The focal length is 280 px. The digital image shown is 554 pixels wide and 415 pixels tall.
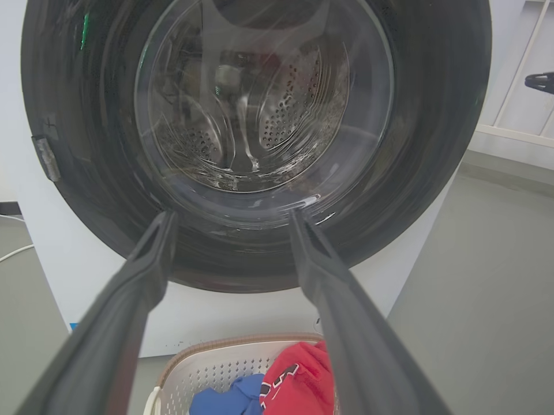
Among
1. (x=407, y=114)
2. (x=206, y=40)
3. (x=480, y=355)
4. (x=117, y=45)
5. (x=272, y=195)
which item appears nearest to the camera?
(x=117, y=45)

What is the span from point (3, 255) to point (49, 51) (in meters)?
0.803

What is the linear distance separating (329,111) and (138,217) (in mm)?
283

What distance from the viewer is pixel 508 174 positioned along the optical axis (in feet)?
4.906

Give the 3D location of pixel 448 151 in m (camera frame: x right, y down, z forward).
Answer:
(0.210, -0.070, 0.367)

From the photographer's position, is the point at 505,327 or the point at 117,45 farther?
the point at 505,327

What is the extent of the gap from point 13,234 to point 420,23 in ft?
3.668

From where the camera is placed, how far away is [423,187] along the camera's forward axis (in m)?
0.389

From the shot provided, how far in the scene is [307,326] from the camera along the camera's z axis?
570 mm

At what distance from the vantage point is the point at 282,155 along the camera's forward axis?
414 mm

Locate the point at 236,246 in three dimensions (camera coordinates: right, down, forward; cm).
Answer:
(-5.7, 5.5, 39.4)

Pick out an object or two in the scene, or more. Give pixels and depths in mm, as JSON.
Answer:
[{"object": "door", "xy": [232, 215], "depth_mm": 405}, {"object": "white railing", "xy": [530, 139], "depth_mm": 1508}]

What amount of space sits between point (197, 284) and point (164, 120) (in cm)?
22.7

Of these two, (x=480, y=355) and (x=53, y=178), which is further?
(x=480, y=355)

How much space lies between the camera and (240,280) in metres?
0.408

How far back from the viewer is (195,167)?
37.5 centimetres

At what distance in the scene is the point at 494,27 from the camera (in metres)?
0.342

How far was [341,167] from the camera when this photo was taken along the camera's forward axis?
424mm
